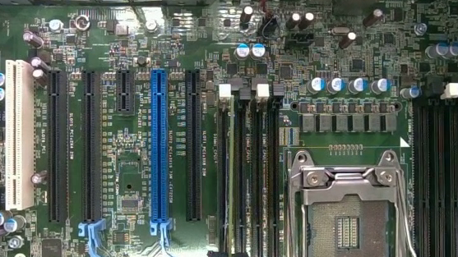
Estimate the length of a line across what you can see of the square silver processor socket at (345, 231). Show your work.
Real span: about 7.8 cm
Edge pixels: (285, 231), (409, 232)
Span in the image = sqrt((409 - 285)^2 + (232 - 231)^2) = 124 px
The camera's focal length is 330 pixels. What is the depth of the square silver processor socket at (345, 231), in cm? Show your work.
Depth = focal length * real span / span in the image = 330 * 7.8 / 124 = 20.8 cm
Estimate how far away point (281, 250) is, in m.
0.201
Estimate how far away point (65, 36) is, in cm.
19.9
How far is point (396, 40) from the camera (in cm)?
20.7
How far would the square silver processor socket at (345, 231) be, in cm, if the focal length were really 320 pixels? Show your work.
Depth = focal length * real span / span in the image = 320 * 7.8 / 124 = 20.1 cm
